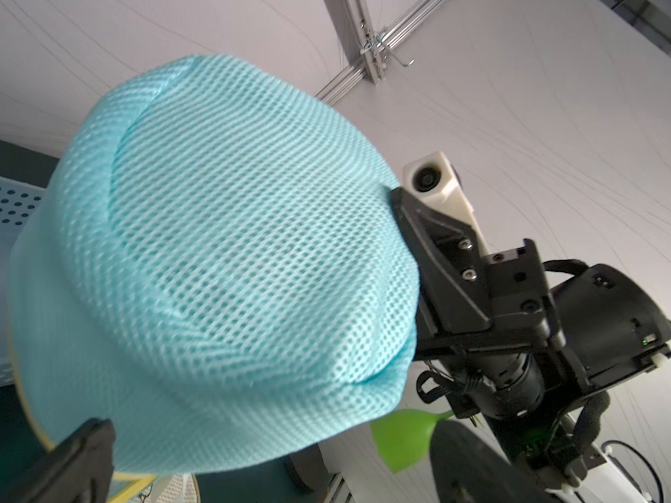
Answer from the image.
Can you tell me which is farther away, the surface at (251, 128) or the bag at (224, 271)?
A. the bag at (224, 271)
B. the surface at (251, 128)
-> B. the surface at (251, 128)
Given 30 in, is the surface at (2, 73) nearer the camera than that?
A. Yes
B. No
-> A. Yes
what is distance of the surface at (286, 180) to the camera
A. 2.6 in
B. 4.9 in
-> B. 4.9 in
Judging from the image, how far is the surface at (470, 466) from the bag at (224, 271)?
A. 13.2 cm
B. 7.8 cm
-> B. 7.8 cm
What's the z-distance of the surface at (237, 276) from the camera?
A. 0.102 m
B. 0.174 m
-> A. 0.102 m
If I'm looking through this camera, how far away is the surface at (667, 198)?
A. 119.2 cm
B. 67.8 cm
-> B. 67.8 cm
